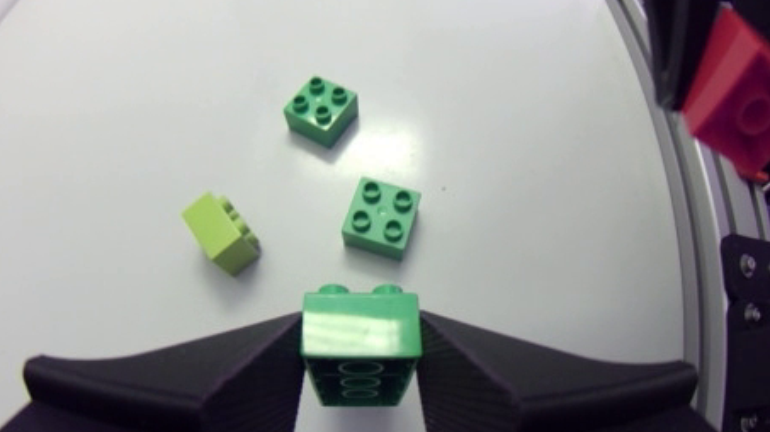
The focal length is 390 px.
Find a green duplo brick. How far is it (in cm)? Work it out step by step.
Location: (381, 215)
Endpoints: (371, 250), (389, 184)
Apparent size = sqrt((389 - 371)^2 + (250 - 184)^2) = 68 px
Actual size ≈ 3.3 cm
Distance = focal length * actual size / apparent size = 390 * 3.3 / 68 = 18.9 cm
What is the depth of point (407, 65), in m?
0.25
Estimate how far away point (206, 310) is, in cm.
18.9
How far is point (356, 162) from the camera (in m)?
0.22
